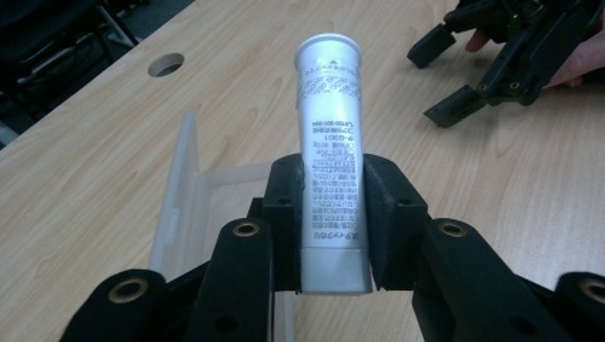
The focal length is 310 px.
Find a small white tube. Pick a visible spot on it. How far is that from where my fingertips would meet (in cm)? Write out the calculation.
Where the fingertips would meet: pixel (330, 188), depth: about 11.2 cm
Small white tube: pixel (334, 265), depth: about 8.3 cm
Ahead = object depth - fingertip depth = 8.3 - 11.2 = -2.9 cm
Right of the fingertips: about -0.2 cm
Down from the fingertips: about 1.9 cm
Total distance = sqrt(ahead^2 + right^2 + down^2) = sqrt((-2.9)^2 + (-0.2)^2 + 1.9^2) = 3.5 cm
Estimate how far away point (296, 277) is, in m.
0.079
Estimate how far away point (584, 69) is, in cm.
21.2
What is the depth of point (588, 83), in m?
0.259
